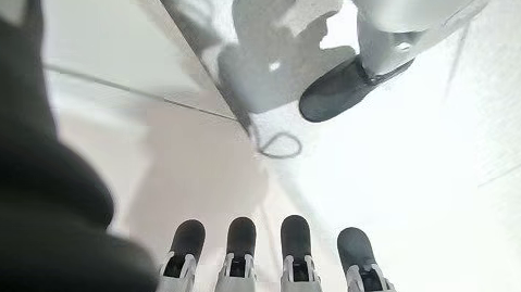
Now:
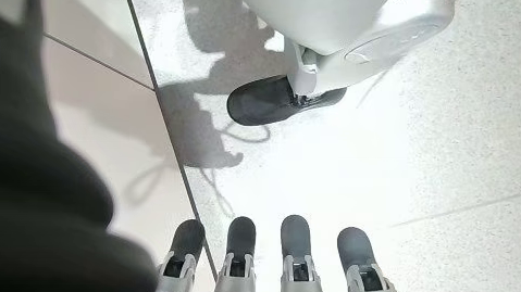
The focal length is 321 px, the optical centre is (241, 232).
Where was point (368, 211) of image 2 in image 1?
[478, 161]
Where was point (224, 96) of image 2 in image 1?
[294, 102]
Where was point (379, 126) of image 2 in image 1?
[463, 72]
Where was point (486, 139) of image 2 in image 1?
out of view
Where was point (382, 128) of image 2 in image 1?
[468, 73]
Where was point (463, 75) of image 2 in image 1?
out of view
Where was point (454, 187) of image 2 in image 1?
out of view
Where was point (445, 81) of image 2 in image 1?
out of view
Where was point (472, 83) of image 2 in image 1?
out of view
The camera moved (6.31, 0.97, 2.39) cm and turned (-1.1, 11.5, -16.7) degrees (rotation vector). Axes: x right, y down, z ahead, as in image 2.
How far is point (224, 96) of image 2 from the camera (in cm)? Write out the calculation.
Same point in image 1: (294, 102)
Lens distortion: small
Without the rotation = (294, 102) rotated by (1.1, -11.5, 16.7) degrees = (265, 109)
Shift in x = 265 - 224 = 41 px
Pixels from centre = 265 - 241 = 24 px
Depth = (focal length · move right - pixels from centre · move ahead) / shift = (321 · 6.31 - 24 · 2.39) / 41 = (2025.51 - 57.36) / 41 = 1968.15 / 41 = 48.0 cm
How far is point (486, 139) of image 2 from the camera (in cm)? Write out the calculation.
Same point in image 1: out of view, so can't triangulate
Estimated depth ≈ 45.3 cm
